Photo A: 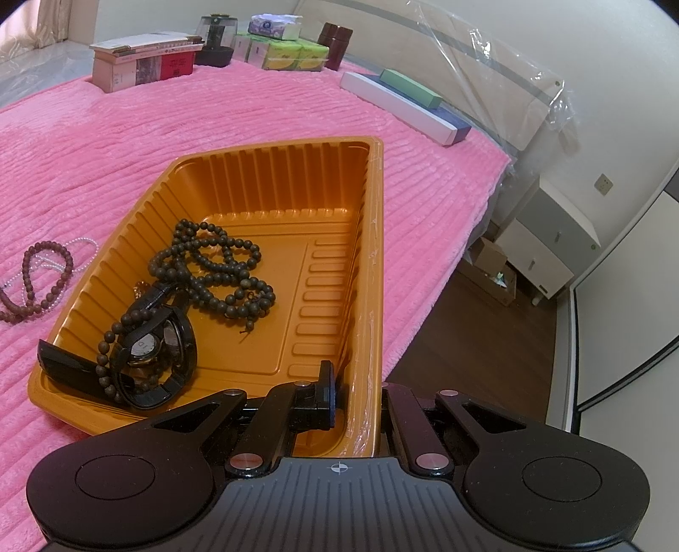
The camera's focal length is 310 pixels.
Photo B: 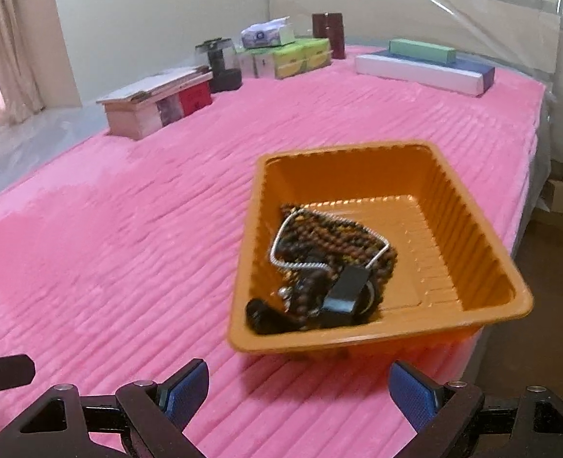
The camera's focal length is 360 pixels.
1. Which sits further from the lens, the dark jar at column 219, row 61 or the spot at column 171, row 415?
dark jar at column 219, row 61
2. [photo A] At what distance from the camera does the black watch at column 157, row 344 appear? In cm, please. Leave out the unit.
17.9
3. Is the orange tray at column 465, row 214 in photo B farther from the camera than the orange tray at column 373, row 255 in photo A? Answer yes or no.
yes
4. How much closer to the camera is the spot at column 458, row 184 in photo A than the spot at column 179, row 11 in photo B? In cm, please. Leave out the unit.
91.6
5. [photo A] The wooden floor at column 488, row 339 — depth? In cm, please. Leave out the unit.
110.3
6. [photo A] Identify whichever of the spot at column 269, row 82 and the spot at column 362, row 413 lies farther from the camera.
spot at column 269, row 82
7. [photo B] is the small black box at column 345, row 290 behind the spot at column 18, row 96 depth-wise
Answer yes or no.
no
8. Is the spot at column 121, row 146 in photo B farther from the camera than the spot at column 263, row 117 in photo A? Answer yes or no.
yes
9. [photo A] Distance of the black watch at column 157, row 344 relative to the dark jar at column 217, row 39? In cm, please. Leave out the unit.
82.8
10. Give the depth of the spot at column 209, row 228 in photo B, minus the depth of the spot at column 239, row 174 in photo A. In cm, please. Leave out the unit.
14.4
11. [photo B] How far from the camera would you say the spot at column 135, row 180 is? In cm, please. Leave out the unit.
55.0
